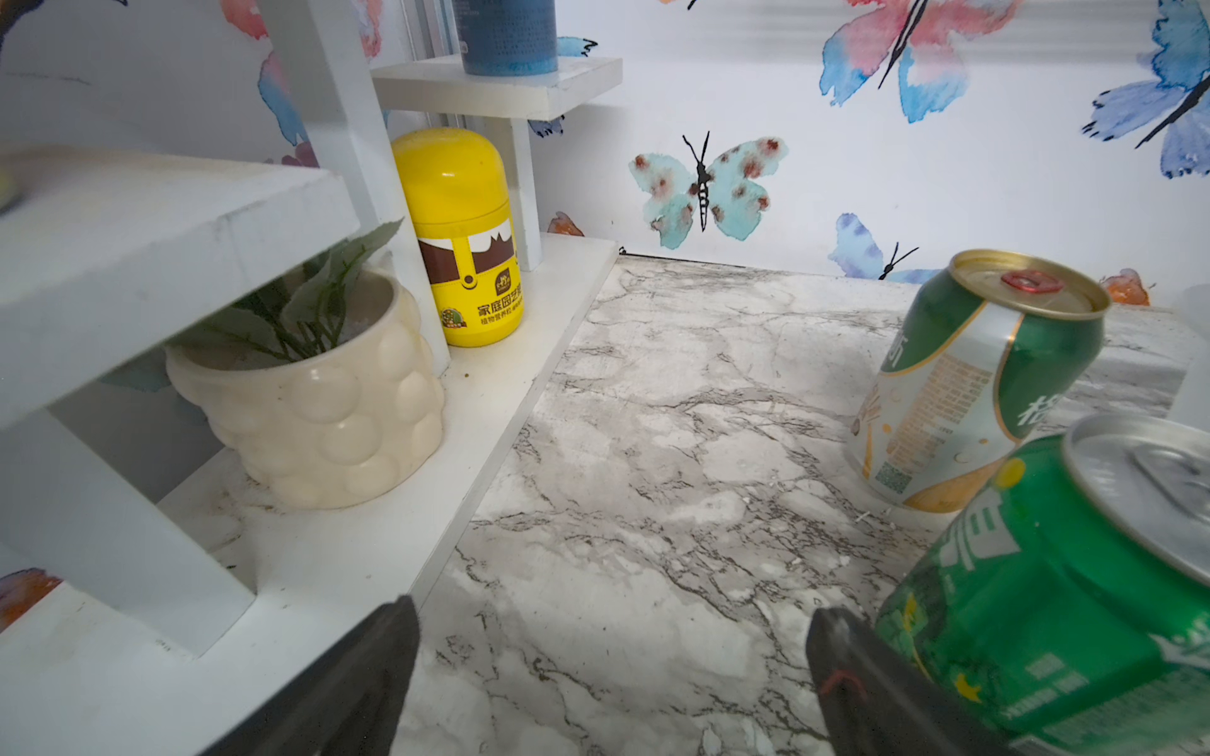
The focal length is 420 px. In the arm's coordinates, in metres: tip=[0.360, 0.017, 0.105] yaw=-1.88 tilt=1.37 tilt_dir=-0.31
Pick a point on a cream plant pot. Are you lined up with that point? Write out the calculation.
Cream plant pot: at (321, 407)
Going straight down, the gripper lands at: (608, 752)
Error right in the image: about -0.117 m
Error up in the image: about 0.086 m
Image right, in the arm's axes = (cos(yaw), sin(yaw)) = (cos(-1.88), sin(-1.88)) = (-0.304, -0.953)
Image up, in the arm's axes = (-sin(yaw), cos(yaw)) = (0.953, -0.304)
Move = error right * image right + error up * image up = -0.117 * (-0.304, -0.953) + 0.086 * (0.953, -0.304) = (0.118, 0.085) m
Goal = tip + move = (0.360, 0.017) + (0.118, 0.085) = (0.478, 0.102) m
Length of the move = sqrt(0.118^2 + 0.085^2) = 0.145 m
Lined up (within 0.02 m)? 0.145 >= 0.02, so no
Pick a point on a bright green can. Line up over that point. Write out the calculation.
Bright green can: at (1048, 588)
Going straight down, the gripper lands at: (608, 752)
Error right in the image: about 0.109 m
Error up in the image: about 0.010 m
Image right, in the arm's axes = (cos(yaw), sin(yaw)) = (cos(-1.88), sin(-1.88)) = (-0.304, -0.953)
Image up, in the arm's axes = (-sin(yaw), cos(yaw)) = (0.953, -0.304)
Move = error right * image right + error up * image up = 0.109 * (-0.304, -0.953) + 0.010 * (0.953, -0.304) = (-0.024, -0.107) m
Goal = tip + move = (0.360, 0.017) + (-0.024, -0.107) = (0.336, -0.090) m
Length of the move = sqrt((-0.024)^2 + (-0.107)^2) = 0.110 m
Lined up already (within 0.02 m)? 0.110 >= 0.02, so no
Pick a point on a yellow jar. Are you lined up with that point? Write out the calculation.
Yellow jar: at (462, 235)
Going straight down, the gripper lands at: (608, 752)
Error right in the image: about -0.088 m
Error up in the image: about 0.207 m
Image right, in the arm's axes = (cos(yaw), sin(yaw)) = (cos(-1.88), sin(-1.88)) = (-0.304, -0.953)
Image up, in the arm's axes = (-sin(yaw), cos(yaw)) = (0.953, -0.304)
Move = error right * image right + error up * image up = -0.088 * (-0.304, -0.953) + 0.207 * (0.953, -0.304) = (0.224, 0.021) m
Goal = tip + move = (0.360, 0.017) + (0.224, 0.021) = (0.584, 0.038) m
Length of the move = sqrt(0.224^2 + 0.021^2) = 0.225 m
Lined up (within 0.02 m)? 0.225 >= 0.02, so no
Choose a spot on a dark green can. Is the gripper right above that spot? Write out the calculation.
Dark green can: at (968, 379)
Going straight down, the gripper lands at: (608, 752)
Error right in the image: about 0.147 m
Error up in the image: about 0.094 m
Image right, in the arm's axes = (cos(yaw), sin(yaw)) = (cos(-1.88), sin(-1.88)) = (-0.304, -0.953)
Image up, in the arm's axes = (-sin(yaw), cos(yaw)) = (0.953, -0.304)
Move = error right * image right + error up * image up = 0.147 * (-0.304, -0.953) + 0.094 * (0.953, -0.304) = (0.045, -0.169) m
Goal = tip + move = (0.360, 0.017) + (0.045, -0.169) = (0.405, -0.152) m
Length of the move = sqrt(0.045^2 + (-0.169)^2) = 0.175 m
Lined up (within 0.02 m)? 0.175 >= 0.02, so no
